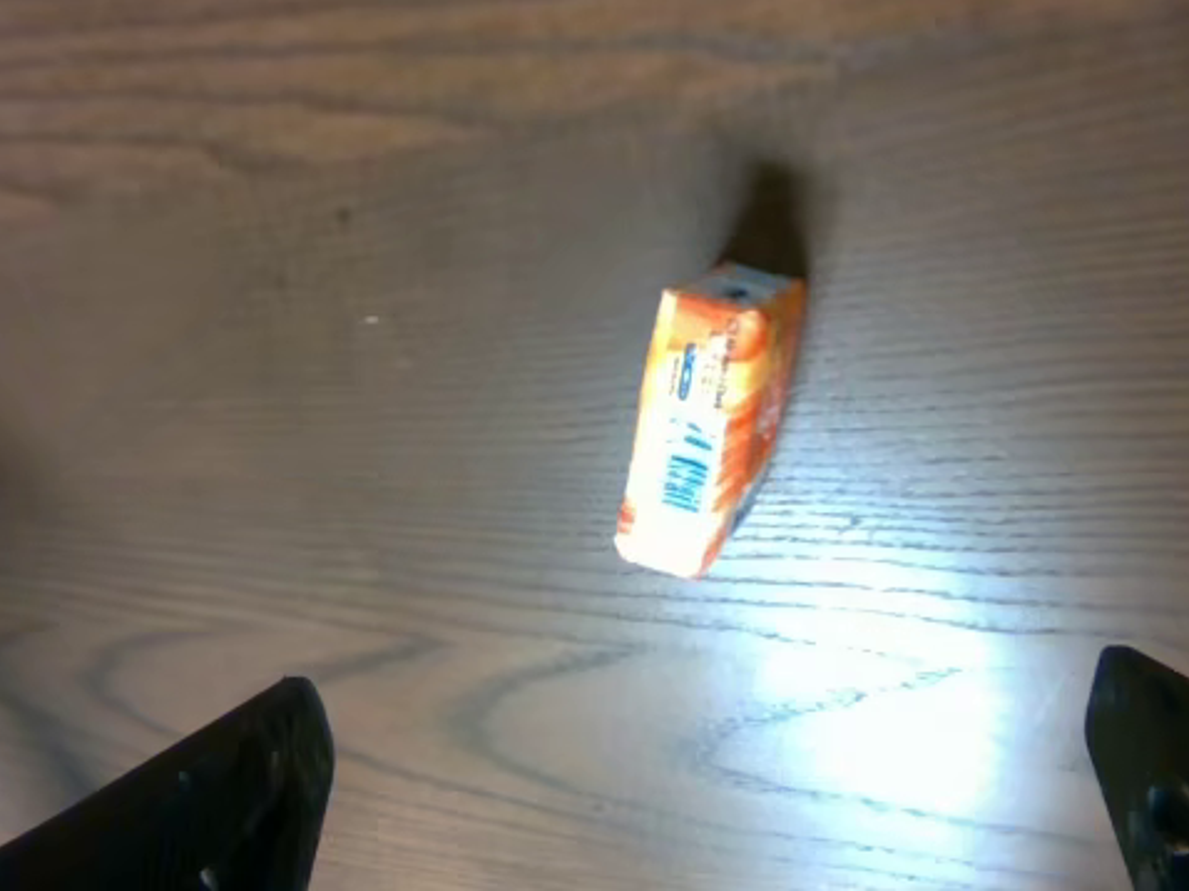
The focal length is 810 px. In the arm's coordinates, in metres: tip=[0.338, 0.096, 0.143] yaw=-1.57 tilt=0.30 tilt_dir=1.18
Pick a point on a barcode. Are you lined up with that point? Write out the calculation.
Barcode: at (692, 446)
Spot straight below the gripper: (838, 400)
Offset right in the image ≈ -0.029 m
Offset up in the image ≈ 0.000 m
Image right, in the arm's axes = (cos(yaw), sin(yaw)) = (cos(-1.57), sin(-1.57)) = (0.001, -1.000)
Image up, in the arm's axes = (-sin(yaw), cos(yaw)) = (1.000, 0.001)
Move = offset right × image right + offset up × image up = -0.029 × (0.001, -1.000) + 0.000 × (1.000, 0.001) = (0.000, 0.029) m
New position = tip + move = (0.338, 0.096) + (0.000, 0.029) = (0.338, 0.125) m
Length of the move = √(0.000² + 0.029²) = 0.029 m
Lined up (within 0.02 m)? 0.029 ≥ 0.02, so no
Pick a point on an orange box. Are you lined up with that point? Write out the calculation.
Orange box: at (727, 332)
Spot straight below the gripper: (838, 400)
Offset right in the image ≈ -0.021 m
Offset up in the image ≈ 0.029 m
Image right, in the arm's axes = (cos(yaw), sin(yaw)) = (cos(-1.57), sin(-1.57)) = (0.001, -1.000)
Image up, in the arm's axes = (-sin(yaw), cos(yaw)) = (1.000, 0.001)
Move = offset right × image right + offset up × image up = -0.021 × (0.001, -1.000) + 0.029 × (1.000, 0.001) = (0.029, 0.021) m
New position = tip + move = (0.338, 0.096) + (0.029, 0.021) = (0.367, 0.117) m
Length of the move = √(0.029² + 0.021²) = 0.036 m
Lined up (within 0.02 m)? 0.036 ≥ 0.02, so no
